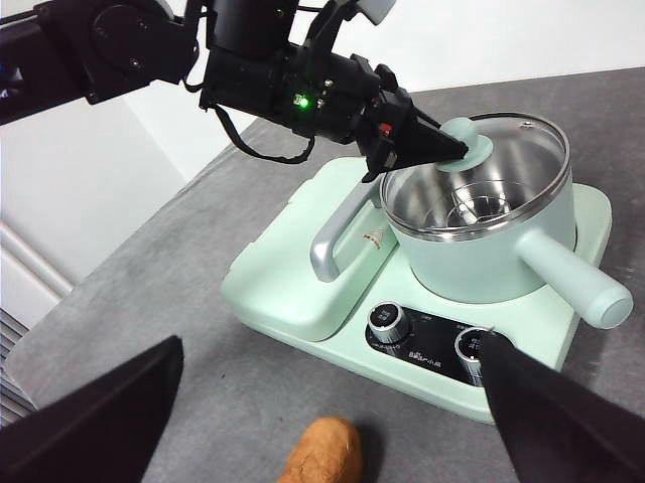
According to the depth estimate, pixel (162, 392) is 10.9 centimetres from the camera.
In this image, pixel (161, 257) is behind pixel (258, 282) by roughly 31.8 centimetres.
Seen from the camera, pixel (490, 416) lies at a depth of 33.1 centimetres.
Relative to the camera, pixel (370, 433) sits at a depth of 41.4 centimetres.
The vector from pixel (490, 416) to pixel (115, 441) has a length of 30.1 centimetres.
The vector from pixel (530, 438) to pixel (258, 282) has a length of 42.0 centimetres.
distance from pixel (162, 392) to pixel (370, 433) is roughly 34.4 centimetres
